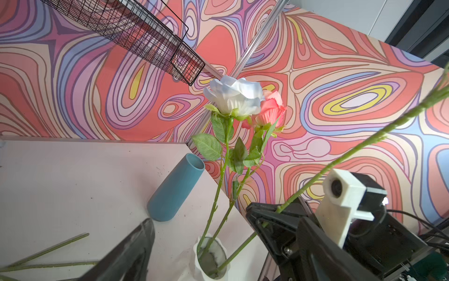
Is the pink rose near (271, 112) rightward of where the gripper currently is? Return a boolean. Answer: True
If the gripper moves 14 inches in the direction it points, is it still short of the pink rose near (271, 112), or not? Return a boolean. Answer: False
